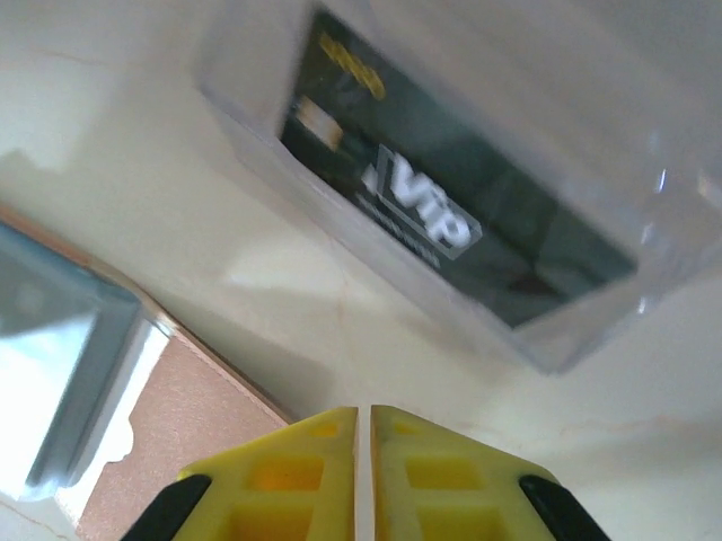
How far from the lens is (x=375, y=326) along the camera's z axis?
0.146 metres

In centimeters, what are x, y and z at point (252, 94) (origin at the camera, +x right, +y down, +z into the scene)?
(-3.3, -5.5, 13.8)

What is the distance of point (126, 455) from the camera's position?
16.2 centimetres

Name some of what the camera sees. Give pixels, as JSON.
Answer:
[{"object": "dark card", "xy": [451, 214]}, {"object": "clear box", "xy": [530, 338]}]

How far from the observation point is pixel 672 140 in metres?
0.120

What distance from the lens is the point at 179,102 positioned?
0.142m

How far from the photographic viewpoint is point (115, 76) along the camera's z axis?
144 mm

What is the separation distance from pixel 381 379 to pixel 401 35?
107 mm

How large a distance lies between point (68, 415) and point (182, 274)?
2.72 inches

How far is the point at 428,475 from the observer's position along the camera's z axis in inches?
2.83

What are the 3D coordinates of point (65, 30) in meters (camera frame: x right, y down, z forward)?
(-0.096, -0.079, 0.144)

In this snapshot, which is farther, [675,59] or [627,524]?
[627,524]

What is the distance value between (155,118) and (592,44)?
0.134m

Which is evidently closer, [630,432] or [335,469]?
[335,469]

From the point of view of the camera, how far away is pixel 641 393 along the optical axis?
0.135 meters

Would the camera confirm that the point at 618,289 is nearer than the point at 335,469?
No

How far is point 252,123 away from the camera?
0.140 meters
